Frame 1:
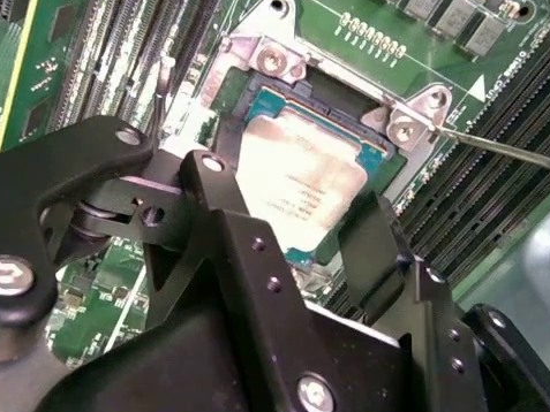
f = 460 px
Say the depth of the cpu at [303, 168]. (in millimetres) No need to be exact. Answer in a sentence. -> Its depth is about 144 millimetres.
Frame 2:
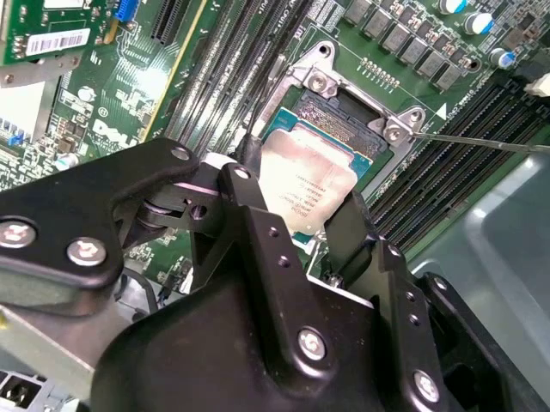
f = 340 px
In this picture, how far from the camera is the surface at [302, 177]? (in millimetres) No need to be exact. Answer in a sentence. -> I'd say 148 millimetres.
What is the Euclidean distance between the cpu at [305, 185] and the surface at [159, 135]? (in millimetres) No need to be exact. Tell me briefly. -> About 81 millimetres, straight-line.
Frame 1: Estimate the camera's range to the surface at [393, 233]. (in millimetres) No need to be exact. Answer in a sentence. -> It's about 135 millimetres away.
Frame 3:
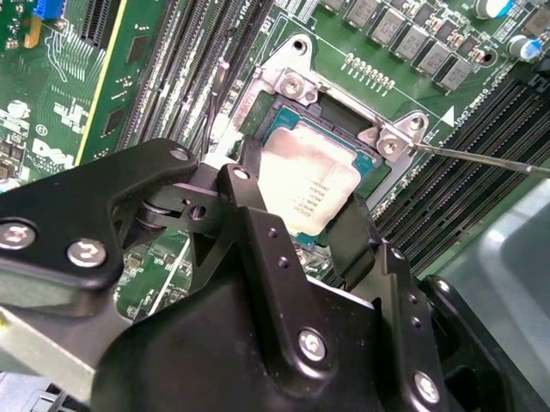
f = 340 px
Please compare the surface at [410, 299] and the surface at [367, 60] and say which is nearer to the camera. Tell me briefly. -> The surface at [410, 299], I think.
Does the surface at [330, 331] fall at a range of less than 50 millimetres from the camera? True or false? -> false
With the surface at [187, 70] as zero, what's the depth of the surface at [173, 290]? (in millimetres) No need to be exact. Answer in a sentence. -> My estimate is 67 millimetres.
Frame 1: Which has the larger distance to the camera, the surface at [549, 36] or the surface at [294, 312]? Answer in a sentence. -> That's the surface at [549, 36].
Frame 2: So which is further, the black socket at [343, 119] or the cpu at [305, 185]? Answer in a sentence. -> My answer is the black socket.
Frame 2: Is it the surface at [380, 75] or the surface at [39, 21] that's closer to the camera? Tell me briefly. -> The surface at [39, 21].
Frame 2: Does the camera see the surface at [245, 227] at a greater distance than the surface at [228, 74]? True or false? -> false
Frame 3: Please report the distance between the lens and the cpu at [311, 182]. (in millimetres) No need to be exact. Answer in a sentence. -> The cpu at [311, 182] sits about 145 millimetres away.
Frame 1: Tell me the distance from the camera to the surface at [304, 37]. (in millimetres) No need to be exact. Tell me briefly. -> 134 millimetres, roughly.
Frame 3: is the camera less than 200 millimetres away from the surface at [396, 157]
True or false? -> true
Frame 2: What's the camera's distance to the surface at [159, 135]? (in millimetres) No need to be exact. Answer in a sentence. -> It's roughly 174 millimetres from the lens.
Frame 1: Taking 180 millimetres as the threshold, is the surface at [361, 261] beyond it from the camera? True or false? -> false
